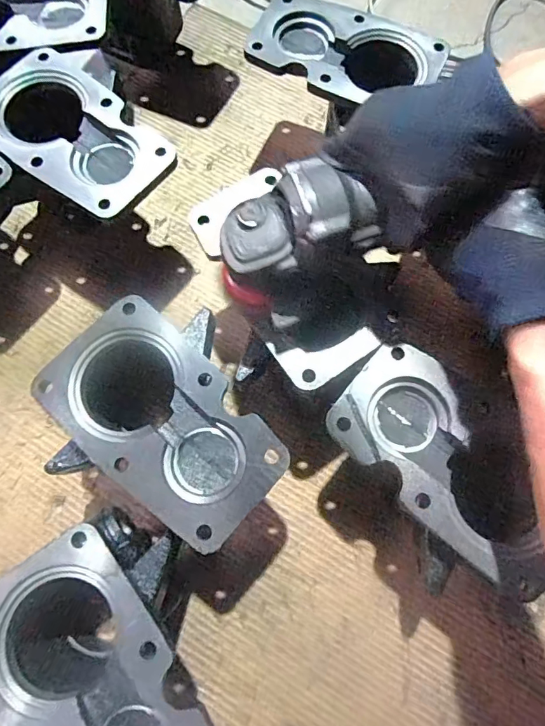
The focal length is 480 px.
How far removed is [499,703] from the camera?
42.9 centimetres

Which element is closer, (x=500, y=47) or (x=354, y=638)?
(x=354, y=638)

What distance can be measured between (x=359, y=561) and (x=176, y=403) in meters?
0.233

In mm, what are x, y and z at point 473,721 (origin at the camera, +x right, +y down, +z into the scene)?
(172, 303, 426)

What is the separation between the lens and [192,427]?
1.230 feet

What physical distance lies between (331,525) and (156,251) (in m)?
0.347

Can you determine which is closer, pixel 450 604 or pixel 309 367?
pixel 309 367

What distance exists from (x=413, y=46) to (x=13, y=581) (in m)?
0.571

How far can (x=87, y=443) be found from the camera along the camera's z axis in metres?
0.360

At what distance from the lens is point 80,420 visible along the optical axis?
1.193 ft

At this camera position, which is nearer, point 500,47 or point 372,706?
point 372,706

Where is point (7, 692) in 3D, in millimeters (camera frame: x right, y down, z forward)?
(-168, 208, 323)

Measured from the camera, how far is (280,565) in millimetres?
457

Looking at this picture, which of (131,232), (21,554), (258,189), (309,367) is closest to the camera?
(309,367)

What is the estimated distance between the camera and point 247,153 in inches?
22.30

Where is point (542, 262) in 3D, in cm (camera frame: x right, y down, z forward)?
(15.9, -6.1, 27.5)

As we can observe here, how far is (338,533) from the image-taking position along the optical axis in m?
0.464

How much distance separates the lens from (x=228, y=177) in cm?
55.7

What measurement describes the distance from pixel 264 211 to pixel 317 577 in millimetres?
333

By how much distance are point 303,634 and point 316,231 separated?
1.174 ft

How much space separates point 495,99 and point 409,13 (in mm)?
512

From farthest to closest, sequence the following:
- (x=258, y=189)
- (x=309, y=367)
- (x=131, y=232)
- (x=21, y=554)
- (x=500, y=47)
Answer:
(x=500, y=47), (x=131, y=232), (x=21, y=554), (x=258, y=189), (x=309, y=367)

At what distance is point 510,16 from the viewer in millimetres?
621
